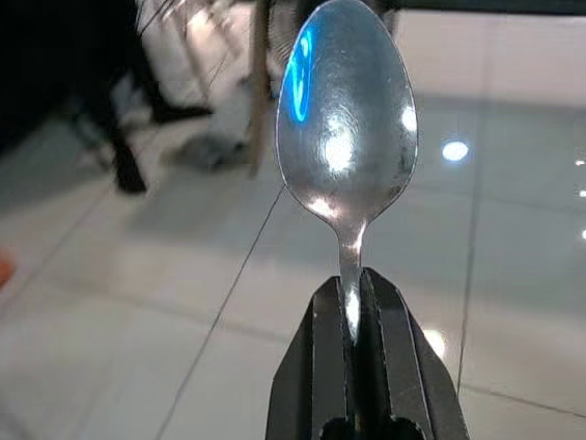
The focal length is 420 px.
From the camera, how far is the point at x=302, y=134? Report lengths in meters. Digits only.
0.120
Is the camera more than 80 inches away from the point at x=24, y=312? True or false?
False
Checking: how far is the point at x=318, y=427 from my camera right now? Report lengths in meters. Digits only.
0.063
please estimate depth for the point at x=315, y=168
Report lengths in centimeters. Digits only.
11.9
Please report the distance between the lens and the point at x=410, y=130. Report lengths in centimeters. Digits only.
12.3
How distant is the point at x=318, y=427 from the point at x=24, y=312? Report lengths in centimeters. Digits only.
108.4
